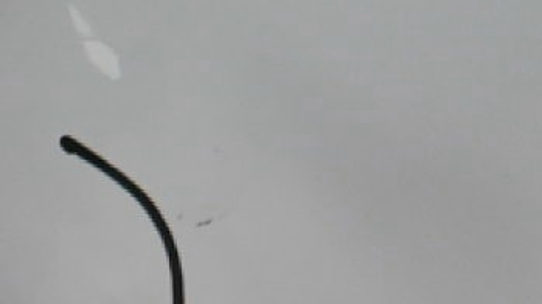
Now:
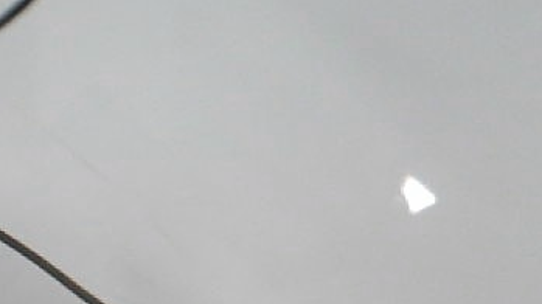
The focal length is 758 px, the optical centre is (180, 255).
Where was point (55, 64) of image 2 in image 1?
out of view
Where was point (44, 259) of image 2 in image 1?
out of view
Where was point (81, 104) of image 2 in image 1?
out of view
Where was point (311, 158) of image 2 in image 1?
out of view
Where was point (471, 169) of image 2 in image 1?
out of view
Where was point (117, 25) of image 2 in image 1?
out of view
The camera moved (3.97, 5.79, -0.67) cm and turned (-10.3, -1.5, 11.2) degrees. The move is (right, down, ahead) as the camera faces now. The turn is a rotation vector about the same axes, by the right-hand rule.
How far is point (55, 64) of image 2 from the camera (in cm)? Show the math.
Same point in image 1: out of view, so can't triangulate
Estimated depth: about 20.7 cm
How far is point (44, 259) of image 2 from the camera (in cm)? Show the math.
Same point in image 1: out of view, so can't triangulate
Estimated depth: about 22.1 cm
